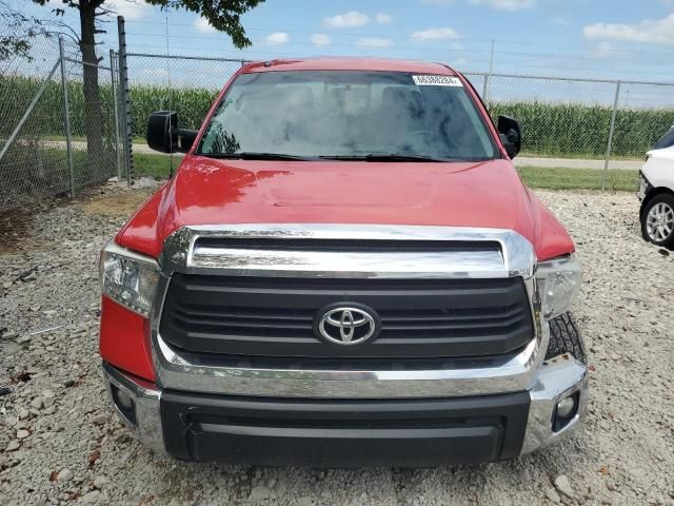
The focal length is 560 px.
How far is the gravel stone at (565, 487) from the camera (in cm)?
258.6
